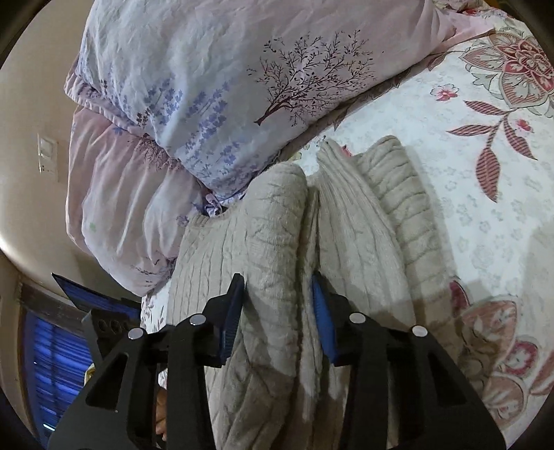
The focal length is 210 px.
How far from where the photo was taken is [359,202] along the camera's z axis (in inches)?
4.83

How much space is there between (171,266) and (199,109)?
1.142ft

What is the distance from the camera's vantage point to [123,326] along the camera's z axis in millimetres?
220

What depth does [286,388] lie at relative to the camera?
0.263 ft

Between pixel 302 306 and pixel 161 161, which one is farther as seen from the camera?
pixel 161 161

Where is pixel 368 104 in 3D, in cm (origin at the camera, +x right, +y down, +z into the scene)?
(9.3, -12.3, 17.6)

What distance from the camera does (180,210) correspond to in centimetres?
30.7

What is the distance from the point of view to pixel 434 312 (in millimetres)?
80

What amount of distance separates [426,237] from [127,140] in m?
0.374

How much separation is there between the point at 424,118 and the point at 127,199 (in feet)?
1.325

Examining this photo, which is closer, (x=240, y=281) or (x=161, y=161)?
(x=240, y=281)

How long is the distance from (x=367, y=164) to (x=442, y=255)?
0.080 metres

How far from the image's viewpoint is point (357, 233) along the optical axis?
0.385ft

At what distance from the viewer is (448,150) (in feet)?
0.344

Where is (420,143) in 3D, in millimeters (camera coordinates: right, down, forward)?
(108, -62, 124)

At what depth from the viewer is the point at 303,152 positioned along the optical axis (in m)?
0.229
